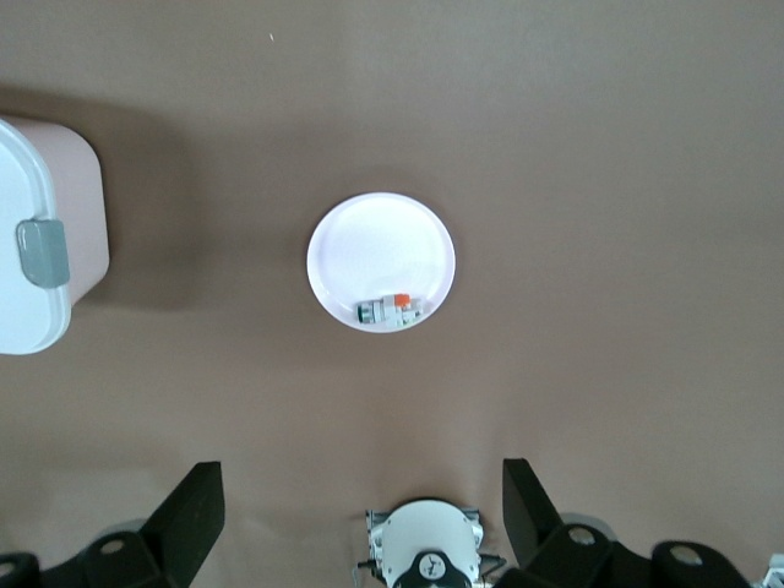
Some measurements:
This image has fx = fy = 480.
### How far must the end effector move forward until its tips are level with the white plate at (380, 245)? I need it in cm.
44.1 cm

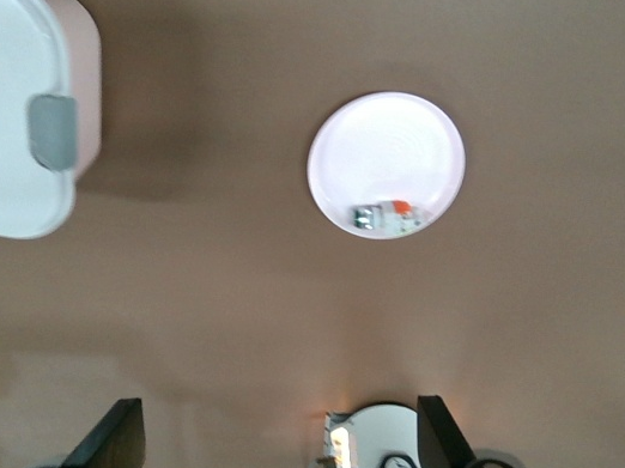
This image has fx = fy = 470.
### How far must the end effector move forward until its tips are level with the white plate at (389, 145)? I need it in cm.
40.2 cm

